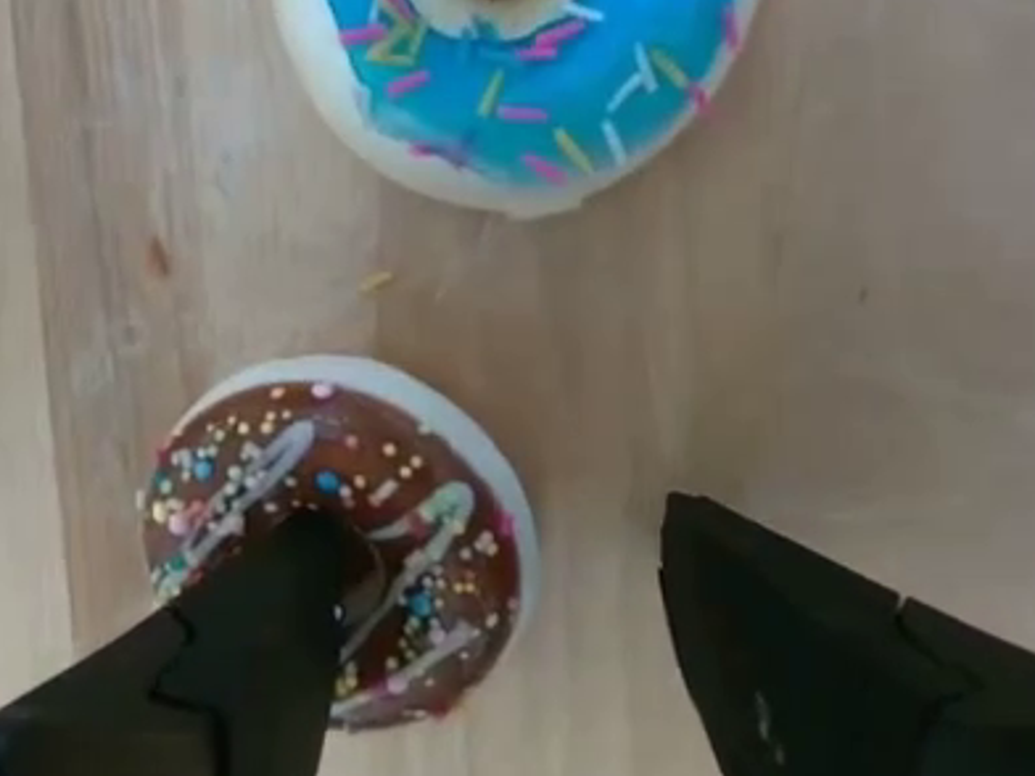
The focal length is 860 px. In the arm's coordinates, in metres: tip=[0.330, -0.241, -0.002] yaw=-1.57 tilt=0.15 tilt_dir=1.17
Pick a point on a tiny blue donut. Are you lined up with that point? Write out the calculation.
Tiny blue donut: at (624, 19)
Going straight down, the gripper lands at: (495, 520)
Error right in the picture ≈ 0.011 m
Error up in the picture ≈ 0.059 m
Picture right, in the arm's axes = (cos(yaw), sin(yaw)) = (cos(-1.57), sin(-1.57)) = (0.001, -1.000)
Picture up, in the arm's axes = (-sin(yaw), cos(yaw)) = (1.000, 0.001)
Move = error right × picture right + error up × picture up = 0.011 × (0.001, -1.000) + 0.059 × (1.000, 0.001) = (0.059, -0.011) m
Target = tip + move = (0.330, -0.241) + (0.059, -0.011) = (0.389, -0.252) m
Distance to move = √(0.059² + (-0.011)²) = 0.060 m
Lined up (within 0.02 m)? 0.060 ≥ 0.02, so no
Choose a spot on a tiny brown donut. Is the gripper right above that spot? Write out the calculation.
Tiny brown donut: at (389, 500)
Going straight down, the gripper lands at: (495, 520)
Error right in the picture ≈ -0.011 m
Error up in the picture ≈ 0.010 m
Picture right, in the arm's axes = (cos(yaw), sin(yaw)) = (cos(-1.57), sin(-1.57)) = (0.001, -1.000)
Picture up, in the arm's axes = (-sin(yaw), cos(yaw)) = (1.000, 0.001)
Move = error right × picture right + error up × picture up = -0.011 × (0.001, -1.000) + 0.010 × (1.000, 0.001) = (0.010, 0.011) m
Target = tip + move = (0.330, -0.241) + (0.010, 0.011) = (0.340, -0.230) m
Distance to move = √(0.010² + 0.011²) = 0.015 m
Lined up (within 0.02 m)? 0.015 < 0.02, so yes
